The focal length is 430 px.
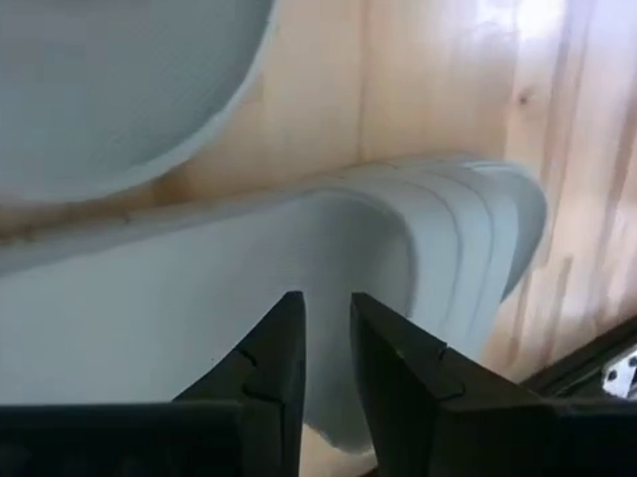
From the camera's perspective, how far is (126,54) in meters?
0.120

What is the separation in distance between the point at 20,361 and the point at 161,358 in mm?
45

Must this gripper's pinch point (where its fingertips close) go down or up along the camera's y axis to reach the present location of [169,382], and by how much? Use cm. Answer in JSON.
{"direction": "down", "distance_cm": 3.7}

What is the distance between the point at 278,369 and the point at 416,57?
0.504 ft

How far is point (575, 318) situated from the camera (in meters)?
0.340

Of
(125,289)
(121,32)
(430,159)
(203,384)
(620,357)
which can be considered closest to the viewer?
(203,384)

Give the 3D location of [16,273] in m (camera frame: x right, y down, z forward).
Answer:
(-0.089, 0.010, 0.122)

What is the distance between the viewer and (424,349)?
7.6cm

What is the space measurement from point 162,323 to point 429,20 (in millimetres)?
158

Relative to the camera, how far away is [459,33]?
18.7cm

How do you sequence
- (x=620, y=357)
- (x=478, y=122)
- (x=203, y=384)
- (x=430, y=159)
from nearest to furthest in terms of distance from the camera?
(x=203, y=384) → (x=430, y=159) → (x=478, y=122) → (x=620, y=357)

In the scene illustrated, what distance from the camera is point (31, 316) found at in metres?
0.129

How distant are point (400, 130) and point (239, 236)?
0.279ft

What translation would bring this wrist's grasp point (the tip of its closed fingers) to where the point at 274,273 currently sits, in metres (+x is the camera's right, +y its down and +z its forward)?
(-0.022, -0.004, 0.054)

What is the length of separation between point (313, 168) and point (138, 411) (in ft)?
0.468

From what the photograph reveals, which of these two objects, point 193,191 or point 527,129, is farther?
point 527,129

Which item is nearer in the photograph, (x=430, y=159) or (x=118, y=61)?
(x=118, y=61)

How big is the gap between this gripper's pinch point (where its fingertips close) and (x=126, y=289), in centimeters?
7.7

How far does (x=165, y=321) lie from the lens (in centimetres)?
15.3

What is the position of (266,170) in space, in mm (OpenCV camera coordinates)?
(-20, -26, 161)

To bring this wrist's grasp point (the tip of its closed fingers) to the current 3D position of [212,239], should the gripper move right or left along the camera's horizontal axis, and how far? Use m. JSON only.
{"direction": "left", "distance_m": 0.042}

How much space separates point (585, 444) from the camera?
0.120 feet

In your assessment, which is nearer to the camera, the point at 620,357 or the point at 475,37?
the point at 475,37

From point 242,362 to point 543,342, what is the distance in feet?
1.036

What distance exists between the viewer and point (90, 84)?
11.8cm

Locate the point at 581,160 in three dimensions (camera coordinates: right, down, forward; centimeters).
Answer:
(16.0, -4.7, 27.0)

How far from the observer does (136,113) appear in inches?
4.90
